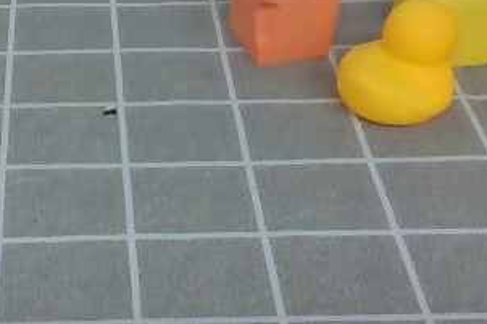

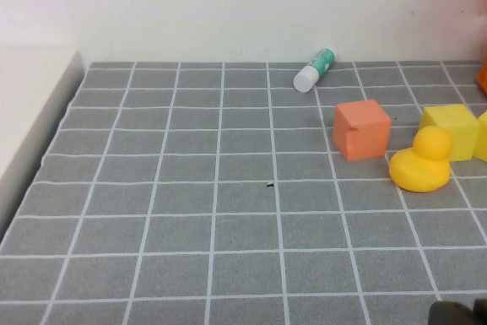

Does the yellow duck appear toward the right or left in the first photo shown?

Right.

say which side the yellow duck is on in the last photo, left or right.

Right.

